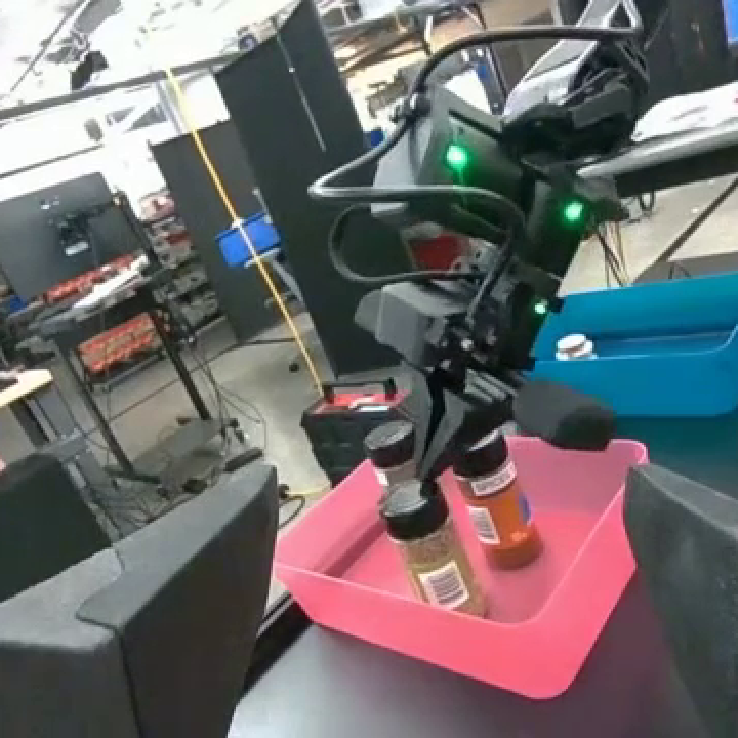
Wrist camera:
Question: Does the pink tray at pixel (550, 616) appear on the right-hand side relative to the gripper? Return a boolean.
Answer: true

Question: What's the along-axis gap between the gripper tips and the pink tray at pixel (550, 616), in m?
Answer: 0.201

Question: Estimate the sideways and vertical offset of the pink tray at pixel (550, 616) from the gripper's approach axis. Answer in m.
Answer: right by 0.075, down by 0.194

